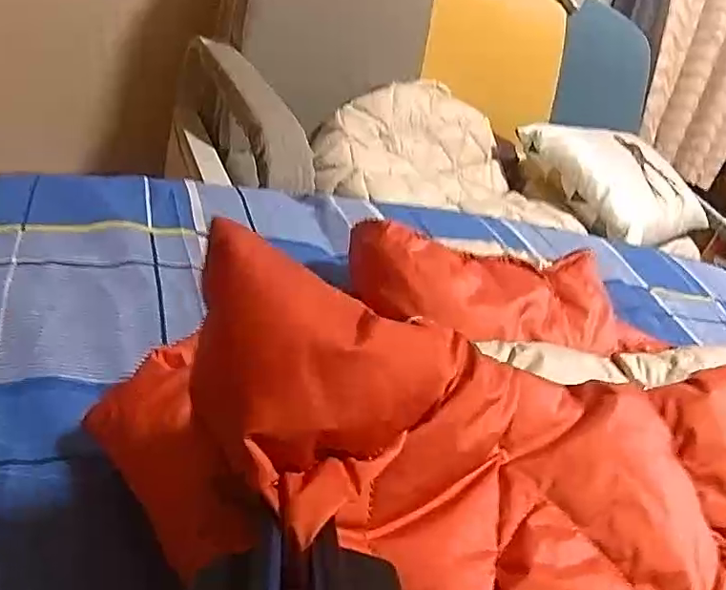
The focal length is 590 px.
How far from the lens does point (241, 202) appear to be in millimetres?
477

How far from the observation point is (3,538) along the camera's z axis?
0.192m

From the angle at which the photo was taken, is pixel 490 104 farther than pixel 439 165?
Yes

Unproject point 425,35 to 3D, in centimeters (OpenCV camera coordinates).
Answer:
(14.2, -54.4, 115.0)

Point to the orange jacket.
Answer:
[574,474]

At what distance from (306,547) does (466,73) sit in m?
1.269

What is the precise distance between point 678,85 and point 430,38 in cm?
100.0

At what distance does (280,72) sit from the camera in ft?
3.468

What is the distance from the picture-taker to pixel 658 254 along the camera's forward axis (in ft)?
2.589

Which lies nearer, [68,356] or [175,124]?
[68,356]

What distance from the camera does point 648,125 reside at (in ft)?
5.300

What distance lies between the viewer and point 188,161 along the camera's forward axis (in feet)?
3.543

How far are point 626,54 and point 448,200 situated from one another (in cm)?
92.5

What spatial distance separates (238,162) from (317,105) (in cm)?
20.4

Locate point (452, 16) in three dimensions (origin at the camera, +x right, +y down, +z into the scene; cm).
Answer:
(20.5, -59.7, 115.7)

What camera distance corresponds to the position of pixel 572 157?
1.073 m

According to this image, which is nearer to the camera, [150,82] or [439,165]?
[439,165]

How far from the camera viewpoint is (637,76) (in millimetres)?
1474
